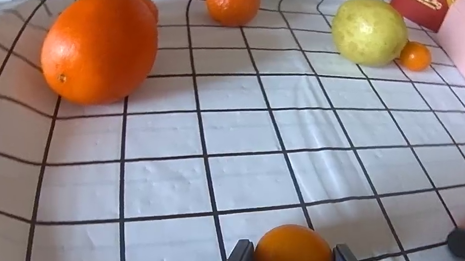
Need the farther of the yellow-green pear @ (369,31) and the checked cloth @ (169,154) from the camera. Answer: The yellow-green pear is the farther one.
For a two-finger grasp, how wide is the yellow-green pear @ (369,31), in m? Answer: Best guess: 0.064 m.
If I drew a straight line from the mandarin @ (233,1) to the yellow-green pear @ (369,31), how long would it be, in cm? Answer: About 11.6 cm.
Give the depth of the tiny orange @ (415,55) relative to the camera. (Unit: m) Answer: I'd estimate 0.322 m.
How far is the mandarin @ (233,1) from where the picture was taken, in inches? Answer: I'd say 11.5 in.
